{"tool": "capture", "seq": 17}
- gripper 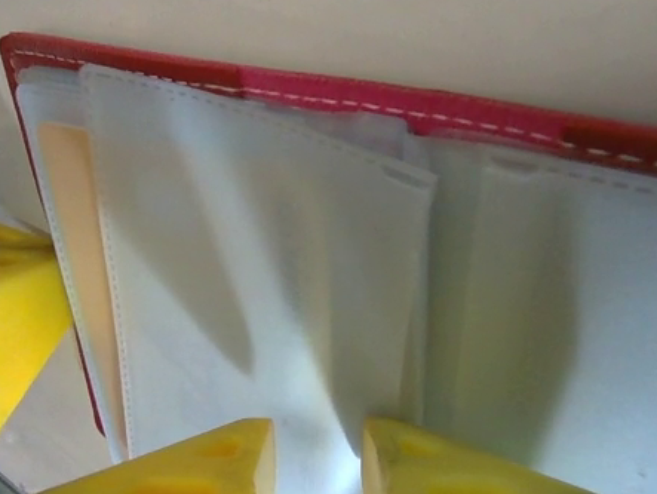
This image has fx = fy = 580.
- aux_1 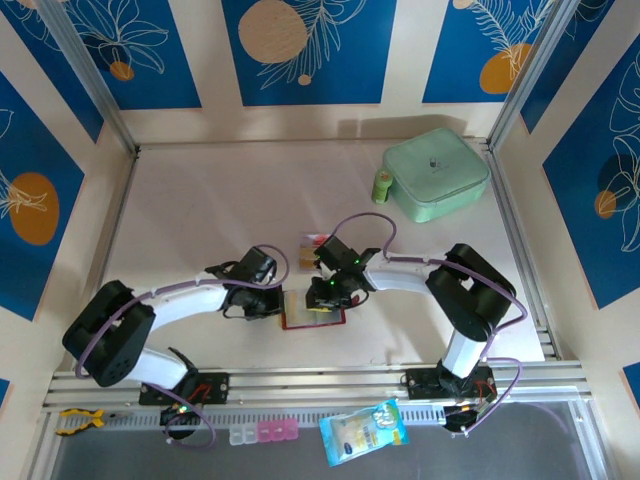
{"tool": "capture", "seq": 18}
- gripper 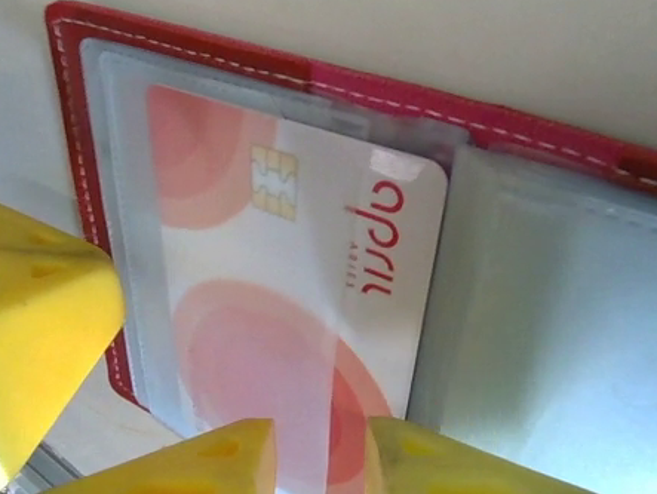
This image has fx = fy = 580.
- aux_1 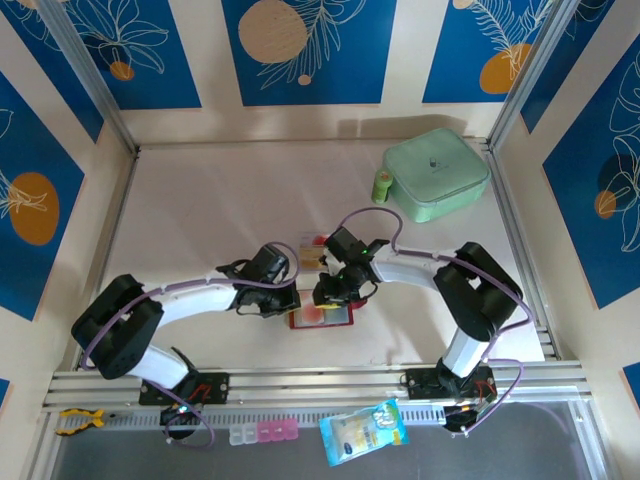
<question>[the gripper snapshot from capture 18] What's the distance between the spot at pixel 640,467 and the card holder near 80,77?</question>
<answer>11.2 cm</answer>
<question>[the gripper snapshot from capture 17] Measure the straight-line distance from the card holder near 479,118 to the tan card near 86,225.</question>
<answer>8.0 cm</answer>
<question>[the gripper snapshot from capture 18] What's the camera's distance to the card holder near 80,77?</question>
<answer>11.0 cm</answer>
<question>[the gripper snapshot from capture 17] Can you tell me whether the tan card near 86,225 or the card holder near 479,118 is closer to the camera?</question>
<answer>the card holder</answer>
